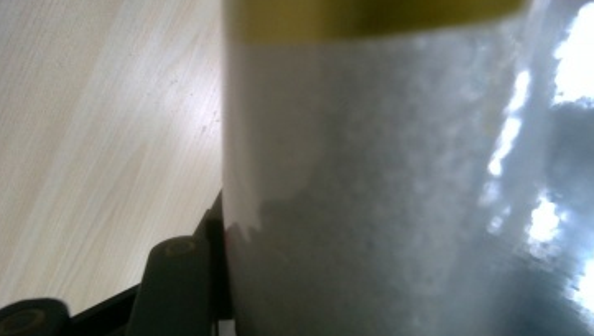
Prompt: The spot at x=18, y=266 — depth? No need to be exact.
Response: 7 in

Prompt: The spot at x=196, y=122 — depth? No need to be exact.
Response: 12 in

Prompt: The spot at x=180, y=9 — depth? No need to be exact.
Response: 9 in

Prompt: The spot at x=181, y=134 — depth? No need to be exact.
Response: 11 in

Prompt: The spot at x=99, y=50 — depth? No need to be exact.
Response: 7 in

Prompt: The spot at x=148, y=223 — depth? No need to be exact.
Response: 11 in

